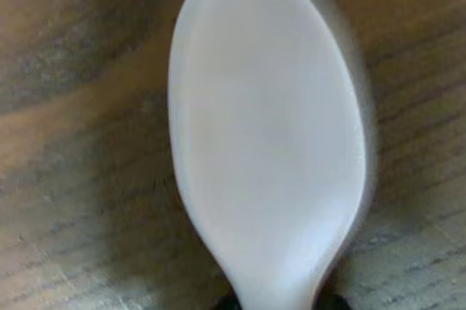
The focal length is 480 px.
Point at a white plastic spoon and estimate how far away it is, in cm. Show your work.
Location: (270, 107)
Edge pixels: (183, 200), (369, 184)
Apparent size = √((369 - 183)² + (200 - 184)²) = 187 px
True size ≈ 3.4 cm
Distance = focal length · true size / apparent size = 480 · 3.4 / 187 = 8.7 cm
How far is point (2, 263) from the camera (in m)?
0.10
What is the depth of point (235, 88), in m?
0.08
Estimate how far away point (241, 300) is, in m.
0.09
